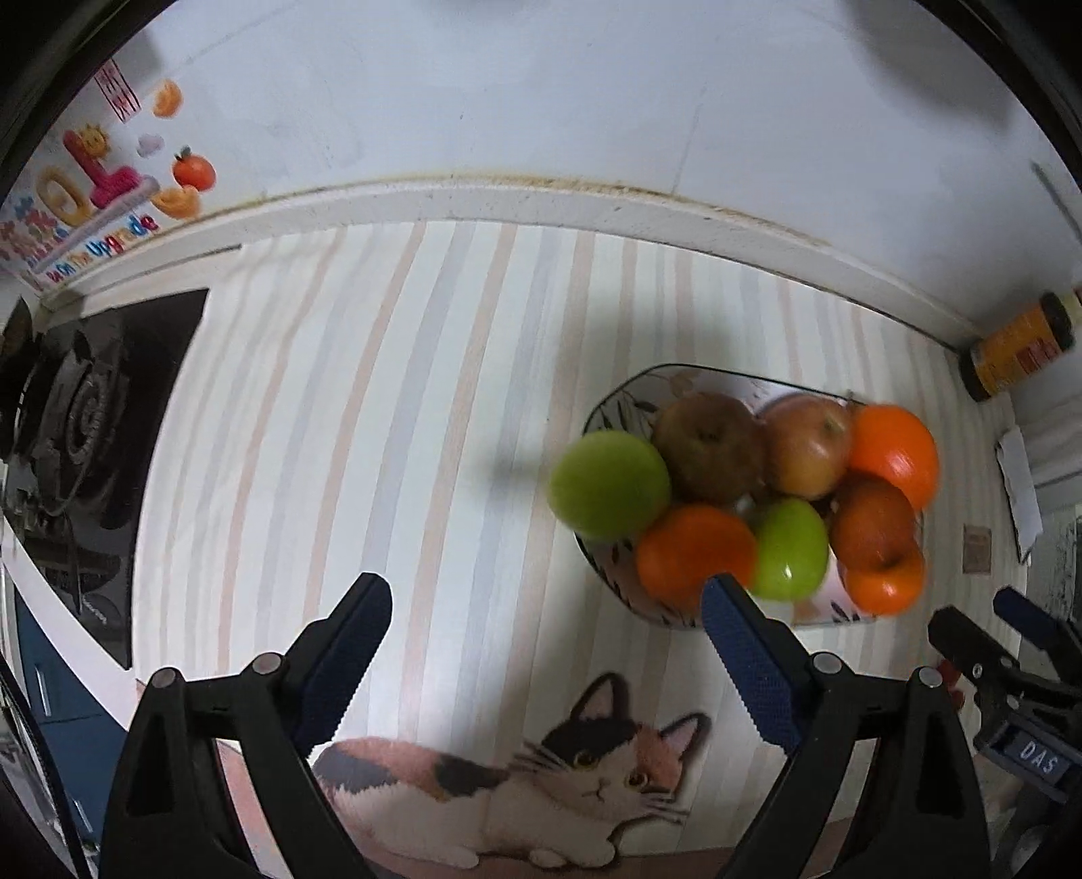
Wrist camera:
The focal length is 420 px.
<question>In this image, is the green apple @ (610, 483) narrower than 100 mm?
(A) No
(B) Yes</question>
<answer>B</answer>
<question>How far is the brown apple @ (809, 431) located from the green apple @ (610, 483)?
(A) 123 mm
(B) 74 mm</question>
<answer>A</answer>
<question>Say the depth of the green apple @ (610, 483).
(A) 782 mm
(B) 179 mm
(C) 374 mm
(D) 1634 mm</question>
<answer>B</answer>
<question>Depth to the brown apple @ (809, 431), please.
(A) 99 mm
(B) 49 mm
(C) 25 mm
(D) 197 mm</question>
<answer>D</answer>
